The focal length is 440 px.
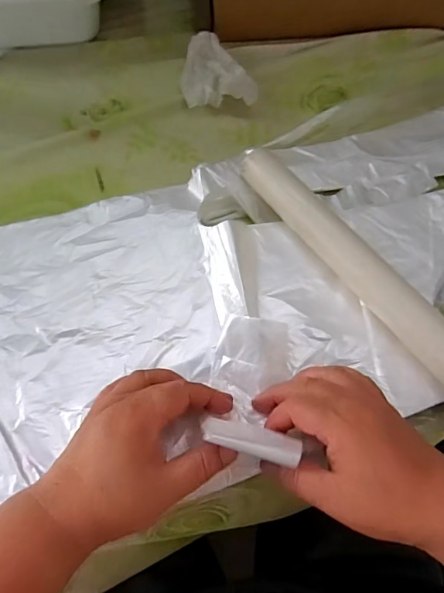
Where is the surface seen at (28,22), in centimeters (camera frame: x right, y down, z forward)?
(-26.5, -37.5, 59.6)

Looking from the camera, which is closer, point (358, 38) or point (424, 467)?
point (424, 467)

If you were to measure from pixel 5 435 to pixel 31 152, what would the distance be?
344mm

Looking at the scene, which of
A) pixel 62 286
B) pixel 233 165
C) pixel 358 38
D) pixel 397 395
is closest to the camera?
pixel 397 395

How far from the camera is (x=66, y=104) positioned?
0.570 meters

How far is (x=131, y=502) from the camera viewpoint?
268 millimetres

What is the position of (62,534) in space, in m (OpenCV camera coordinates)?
(-0.093, 0.138, 0.253)

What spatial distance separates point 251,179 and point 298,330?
173mm

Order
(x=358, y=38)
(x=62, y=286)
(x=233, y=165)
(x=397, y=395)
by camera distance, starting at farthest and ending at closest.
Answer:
(x=358, y=38) > (x=233, y=165) > (x=62, y=286) > (x=397, y=395)

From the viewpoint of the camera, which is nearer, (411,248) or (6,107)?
(411,248)

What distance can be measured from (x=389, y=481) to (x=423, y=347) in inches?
5.53

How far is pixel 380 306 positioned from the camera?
0.385 m

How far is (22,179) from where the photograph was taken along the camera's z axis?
510 mm

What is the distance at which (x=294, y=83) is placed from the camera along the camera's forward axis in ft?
1.964

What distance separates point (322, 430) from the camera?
0.970 feet

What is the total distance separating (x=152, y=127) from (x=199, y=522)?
1.468 ft

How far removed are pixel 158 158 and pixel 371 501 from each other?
16.73 inches

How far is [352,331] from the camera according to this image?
0.392 metres

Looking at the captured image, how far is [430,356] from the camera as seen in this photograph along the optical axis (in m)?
0.364

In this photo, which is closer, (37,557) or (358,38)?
(37,557)

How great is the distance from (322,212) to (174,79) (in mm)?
311

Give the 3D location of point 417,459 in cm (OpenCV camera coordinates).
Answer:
(12.2, 10.2, 27.2)

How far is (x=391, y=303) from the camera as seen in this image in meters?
0.380
